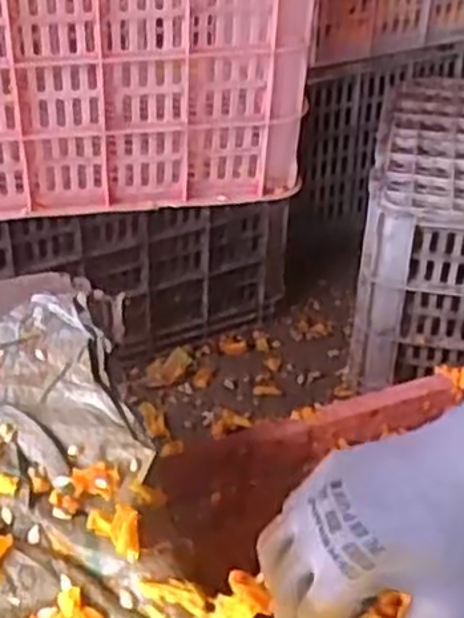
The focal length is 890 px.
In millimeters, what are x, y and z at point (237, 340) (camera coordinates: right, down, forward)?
(6, 43, 1213)

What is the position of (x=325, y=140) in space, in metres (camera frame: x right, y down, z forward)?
(0.133, -0.243, 1.294)

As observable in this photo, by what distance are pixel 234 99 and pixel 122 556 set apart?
524 millimetres

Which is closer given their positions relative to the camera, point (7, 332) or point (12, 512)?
point (12, 512)

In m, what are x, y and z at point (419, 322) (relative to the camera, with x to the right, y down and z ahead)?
(0.211, 0.015, 1.035)

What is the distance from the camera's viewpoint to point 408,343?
1.052 meters

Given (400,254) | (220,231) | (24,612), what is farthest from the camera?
(220,231)

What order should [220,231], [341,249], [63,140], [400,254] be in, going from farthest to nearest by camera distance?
[341,249] → [220,231] → [400,254] → [63,140]

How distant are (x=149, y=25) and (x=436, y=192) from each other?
0.374 m

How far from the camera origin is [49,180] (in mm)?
913

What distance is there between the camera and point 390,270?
1.006 metres

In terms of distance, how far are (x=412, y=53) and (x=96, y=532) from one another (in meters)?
0.965

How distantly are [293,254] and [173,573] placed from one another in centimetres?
85.3

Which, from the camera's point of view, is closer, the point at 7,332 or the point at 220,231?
the point at 7,332

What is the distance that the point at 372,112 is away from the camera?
1296 mm

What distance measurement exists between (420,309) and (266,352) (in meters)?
0.246

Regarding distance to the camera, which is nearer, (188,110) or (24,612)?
(24,612)

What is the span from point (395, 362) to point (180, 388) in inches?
10.74

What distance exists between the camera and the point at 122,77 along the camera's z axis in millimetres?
848

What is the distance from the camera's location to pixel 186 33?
0.833m

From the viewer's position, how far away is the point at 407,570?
0.405 meters

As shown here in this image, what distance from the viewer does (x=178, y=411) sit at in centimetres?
111.6

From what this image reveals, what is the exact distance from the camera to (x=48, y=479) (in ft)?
1.815
